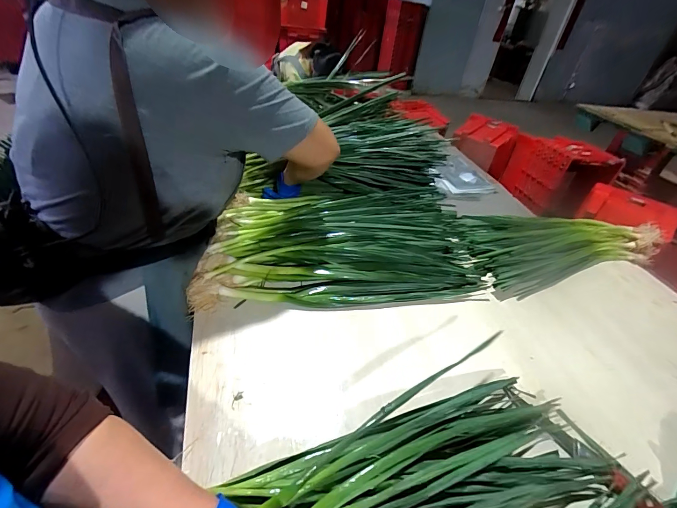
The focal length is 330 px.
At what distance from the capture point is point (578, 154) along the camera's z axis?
223.5cm

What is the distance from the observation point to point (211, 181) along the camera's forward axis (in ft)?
1.835

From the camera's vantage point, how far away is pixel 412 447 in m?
0.472

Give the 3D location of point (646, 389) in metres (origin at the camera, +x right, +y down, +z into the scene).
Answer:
(0.588, 0.259, 0.634)

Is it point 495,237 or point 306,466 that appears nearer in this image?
point 306,466

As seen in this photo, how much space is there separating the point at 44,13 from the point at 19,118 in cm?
16.5

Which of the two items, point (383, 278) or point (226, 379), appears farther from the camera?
point (383, 278)

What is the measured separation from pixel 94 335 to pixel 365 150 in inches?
28.15

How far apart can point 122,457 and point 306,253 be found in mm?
479

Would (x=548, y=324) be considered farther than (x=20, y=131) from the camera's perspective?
Yes

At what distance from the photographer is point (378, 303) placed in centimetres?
72.4

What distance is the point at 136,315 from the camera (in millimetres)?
619

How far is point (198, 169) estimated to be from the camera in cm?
53.6

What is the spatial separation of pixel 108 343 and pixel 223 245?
0.935 ft

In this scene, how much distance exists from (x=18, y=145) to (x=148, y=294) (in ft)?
0.980

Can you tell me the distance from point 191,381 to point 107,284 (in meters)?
0.218

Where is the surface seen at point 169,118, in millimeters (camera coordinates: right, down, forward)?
(-240, -193, 472)

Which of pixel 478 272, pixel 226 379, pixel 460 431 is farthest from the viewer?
pixel 478 272

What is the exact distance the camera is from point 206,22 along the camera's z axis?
516mm

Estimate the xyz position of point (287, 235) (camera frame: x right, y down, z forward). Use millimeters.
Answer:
(-114, -42, 742)

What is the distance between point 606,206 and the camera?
1865 millimetres

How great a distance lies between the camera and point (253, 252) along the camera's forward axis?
0.715 metres

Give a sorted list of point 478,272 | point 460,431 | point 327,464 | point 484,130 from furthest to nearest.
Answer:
point 484,130 > point 478,272 > point 460,431 > point 327,464
